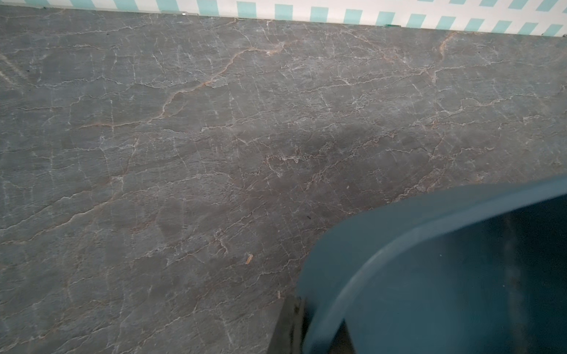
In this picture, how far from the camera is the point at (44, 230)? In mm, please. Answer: About 234 mm from the camera.
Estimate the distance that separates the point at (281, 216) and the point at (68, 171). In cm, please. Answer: Looks like 21.0 cm.
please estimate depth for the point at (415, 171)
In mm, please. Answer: The depth is 276 mm.
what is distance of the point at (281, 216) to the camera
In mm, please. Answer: Maybe 247 mm.
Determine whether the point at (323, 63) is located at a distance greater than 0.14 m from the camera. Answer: Yep
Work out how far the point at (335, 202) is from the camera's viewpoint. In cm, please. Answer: Estimated at 25.6 cm.
